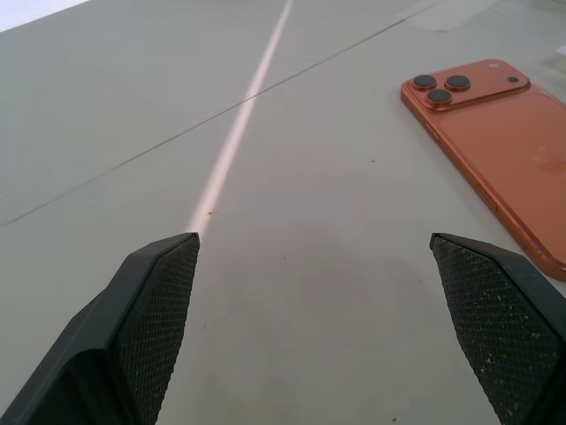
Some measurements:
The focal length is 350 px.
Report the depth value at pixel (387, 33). Looking through the camera, pixel (387, 33) is about 30.7 cm away.
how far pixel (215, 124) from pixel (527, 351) Between pixel (215, 124) and pixel (527, 351), the distance is 24.1 cm.
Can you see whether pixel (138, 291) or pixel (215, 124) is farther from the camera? In terms of distance to the camera, between pixel (138, 291) and pixel (215, 124) the larger belongs to pixel (215, 124).
